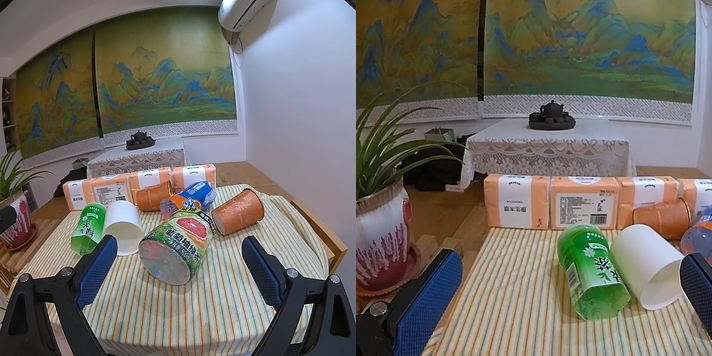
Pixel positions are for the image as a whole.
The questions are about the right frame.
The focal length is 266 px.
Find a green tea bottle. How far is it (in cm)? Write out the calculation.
Pixel: (592, 272)
Endpoints: (566, 282), (612, 263)
Apparent span = sqrt((612 - 566)**2 + (282 - 263)**2) = 50 px
Real span ~ 5.4 cm
Depth = focal length * real span / apparent span = 266 * 5.4 / 50 = 28.7 cm
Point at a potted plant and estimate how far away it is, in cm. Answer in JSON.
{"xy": [359, 225], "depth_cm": 22.6}
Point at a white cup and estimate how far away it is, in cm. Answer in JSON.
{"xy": [646, 270], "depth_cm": 26.1}
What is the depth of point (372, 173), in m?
0.277
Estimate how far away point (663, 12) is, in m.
1.500
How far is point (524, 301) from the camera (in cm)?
28.6
